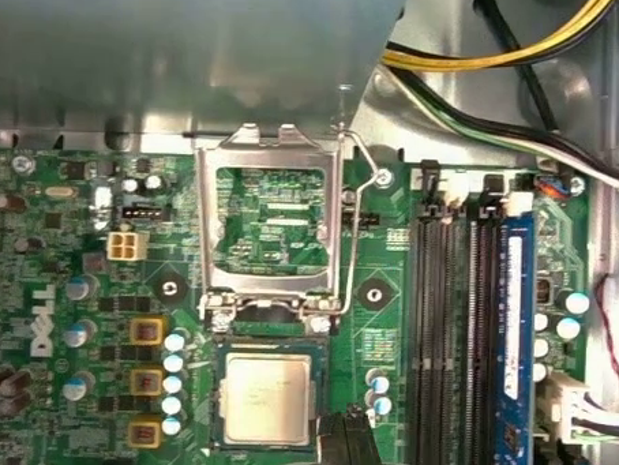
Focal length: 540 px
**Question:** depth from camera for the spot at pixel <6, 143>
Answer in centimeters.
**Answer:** 20.7 centimeters

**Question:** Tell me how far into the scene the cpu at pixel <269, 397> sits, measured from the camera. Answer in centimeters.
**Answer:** 19.5 centimeters

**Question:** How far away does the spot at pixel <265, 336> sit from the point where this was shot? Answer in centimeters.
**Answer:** 19.9 centimeters

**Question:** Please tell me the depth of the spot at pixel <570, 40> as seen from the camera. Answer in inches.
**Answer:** 6.1 inches

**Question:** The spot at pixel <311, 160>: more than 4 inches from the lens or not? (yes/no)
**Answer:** Yes

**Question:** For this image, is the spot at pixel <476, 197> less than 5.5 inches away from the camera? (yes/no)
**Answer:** No

